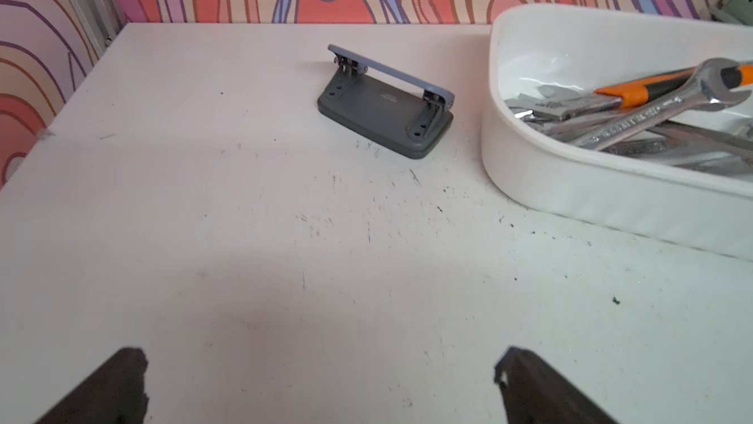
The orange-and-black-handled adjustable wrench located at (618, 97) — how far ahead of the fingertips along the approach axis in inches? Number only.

8.0

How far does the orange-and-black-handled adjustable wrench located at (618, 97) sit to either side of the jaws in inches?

right 8.6

